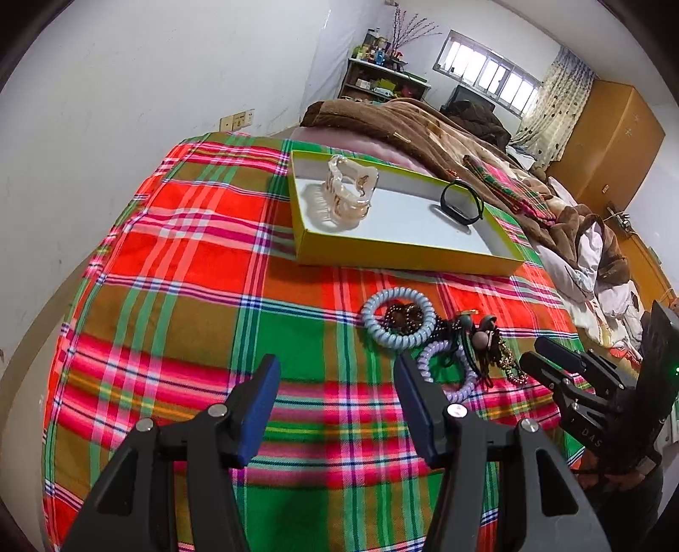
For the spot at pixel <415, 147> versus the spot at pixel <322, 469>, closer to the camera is the spot at pixel <322, 469>.
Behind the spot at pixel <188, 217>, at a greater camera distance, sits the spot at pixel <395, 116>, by 0.38 m.
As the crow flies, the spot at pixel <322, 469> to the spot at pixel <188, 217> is 0.22 m.
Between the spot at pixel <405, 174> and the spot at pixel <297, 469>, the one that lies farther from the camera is the spot at pixel <405, 174>.
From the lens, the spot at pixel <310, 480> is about 0.11 m away.
